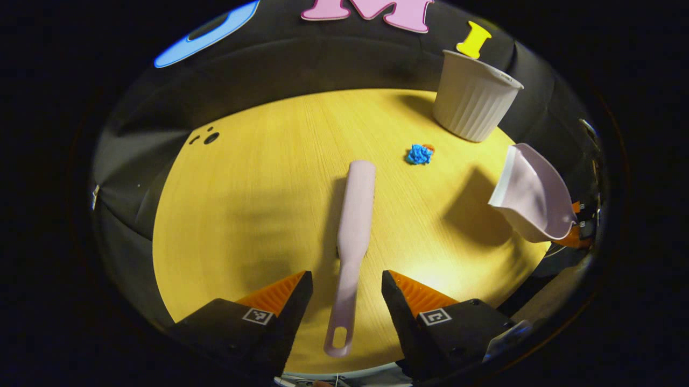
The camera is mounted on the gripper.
i need the depth for the white ribbed plastic garbage bin seen at (472,99)
Measure in inches. Number only. 10.3
Depth to the point at (245,201), please. Measure in inches. Number only. 9.7
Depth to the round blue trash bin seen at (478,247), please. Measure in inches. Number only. not found
If you stretched a string from the point at (458,163) straight to the point at (287,302), how long would it be (inches)? Number only. 15.3
